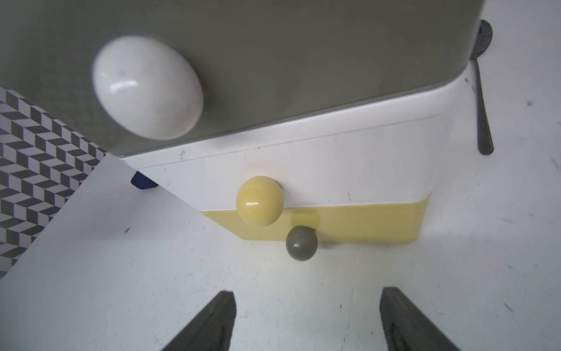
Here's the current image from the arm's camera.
how wide would u say the grey knob at pixel (301, 243) is
Report lengths in cm.
Roughly 2.7 centimetres.

the yellow knob at pixel (259, 201), width
Report lengths in cm.
Somewhere near 2.9 centimetres.

From the camera's point of view, is the white knob at pixel (147, 88) or the yellow knob at pixel (259, 201) farther away?
My answer is the yellow knob.

how far is it the grey knob at pixel (301, 243) to the yellow knob at pixel (259, 201)
Report lengths in cm.
It comes to 6.6 centimetres.

